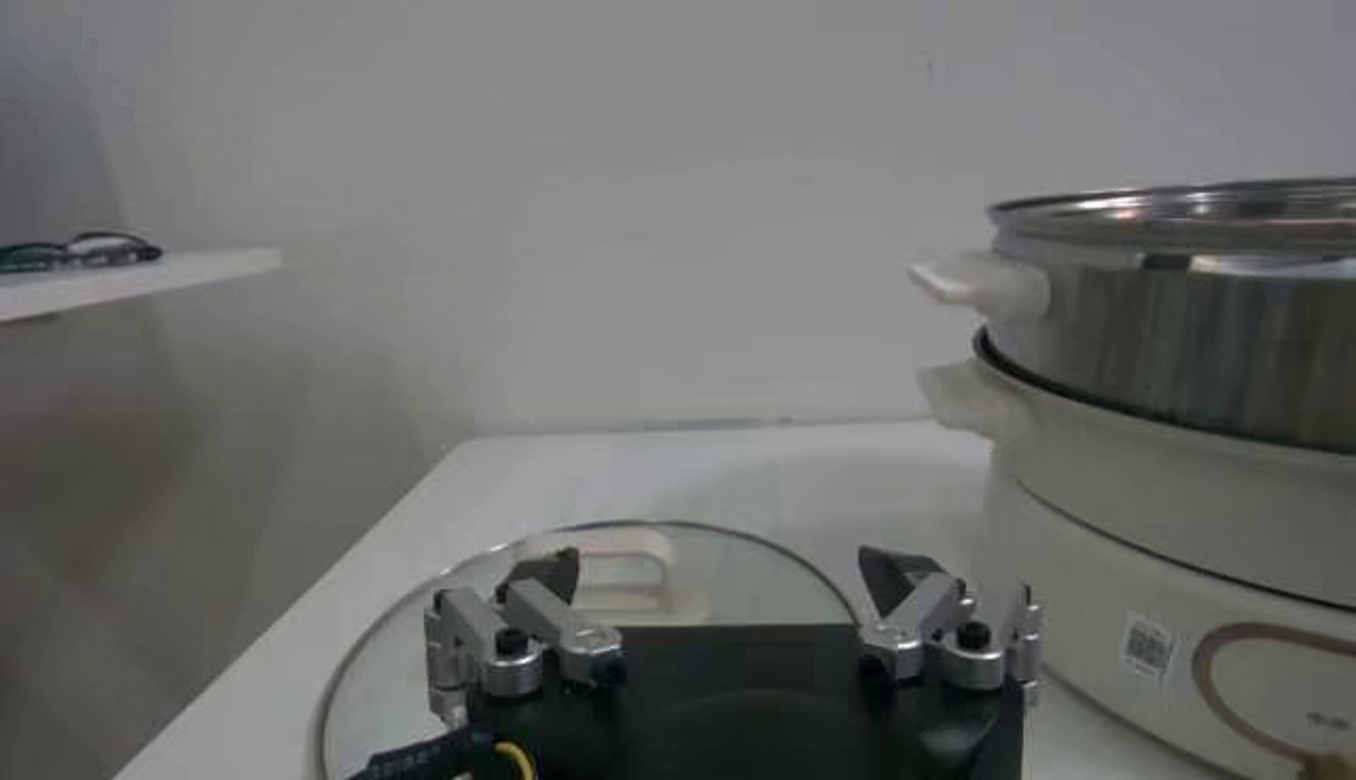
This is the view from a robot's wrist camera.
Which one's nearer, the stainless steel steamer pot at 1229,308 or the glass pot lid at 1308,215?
The stainless steel steamer pot.
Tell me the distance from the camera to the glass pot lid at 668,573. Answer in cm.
35.6 cm.
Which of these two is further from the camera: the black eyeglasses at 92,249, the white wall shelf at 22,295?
The black eyeglasses.
